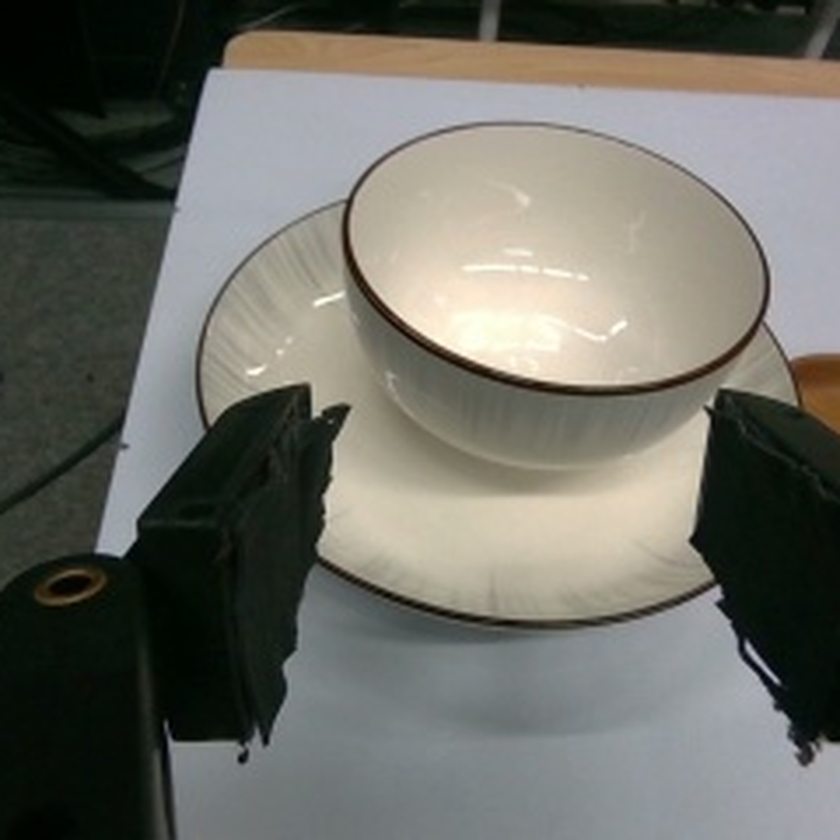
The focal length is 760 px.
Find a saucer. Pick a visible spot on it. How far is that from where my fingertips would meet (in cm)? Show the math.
Where the fingertips would meet: at (506, 470), depth ≈ 11.4 cm
Saucer: at (495, 544), depth ≈ 21.3 cm
Ahead = object depth - fingertip depth = 21.3 - 11.4 = 9.9 cm
Right of the fingertips ≈ 0.5 cm
Down from the fingertips ≈ 2.7 cm
Straight-line distance = √(ahead² + right² + down²) = √(9.9² + 0.5² + 2.7²) = 10.3 cm
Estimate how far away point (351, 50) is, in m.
0.454
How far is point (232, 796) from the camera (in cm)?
17.2
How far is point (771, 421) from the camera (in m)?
0.090
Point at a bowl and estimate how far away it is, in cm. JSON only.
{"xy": [558, 281], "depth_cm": 25.3}
